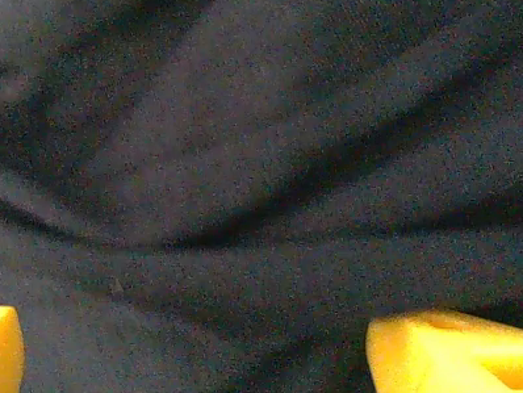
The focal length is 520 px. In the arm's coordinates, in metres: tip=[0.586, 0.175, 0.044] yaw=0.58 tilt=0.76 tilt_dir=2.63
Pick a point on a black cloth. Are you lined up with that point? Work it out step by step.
Black cloth: at (255, 93)
Where the gripper would land if it went straight down: (210, 321)
Error right in the image: about 0.013 m
Error up in the image: about 0.043 m
Image right, in the arm's axes = (cos(yaw), sin(yaw)) = (cos(0.58), sin(0.58)) = (0.836, 0.548)
Image up, in the arm's axes = (-sin(yaw), cos(yaw)) = (-0.548, 0.836)
Move = error right * image right + error up * image up = 0.013 * (0.836, 0.548) + 0.043 * (-0.548, 0.836) = (-0.013, 0.043) m
New position = tip + move = (0.586, 0.175) + (-0.013, 0.043) = (0.573, 0.218) m
Distance to move = sqrt((-0.013)^2 + 0.043^2) = 0.045 m
Lined up (within 0.02 m)? 0.045 >= 0.02, so no
